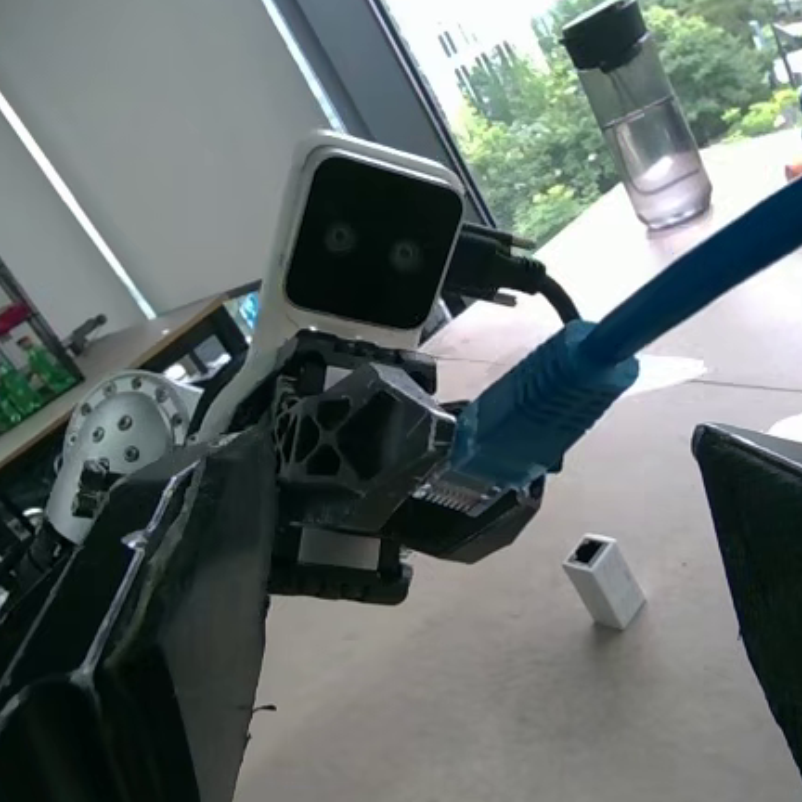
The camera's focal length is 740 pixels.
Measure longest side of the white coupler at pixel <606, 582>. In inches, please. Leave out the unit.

1.4

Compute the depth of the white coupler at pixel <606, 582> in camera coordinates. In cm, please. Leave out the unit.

29.0

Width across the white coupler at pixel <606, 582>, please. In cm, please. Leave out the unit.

2.2

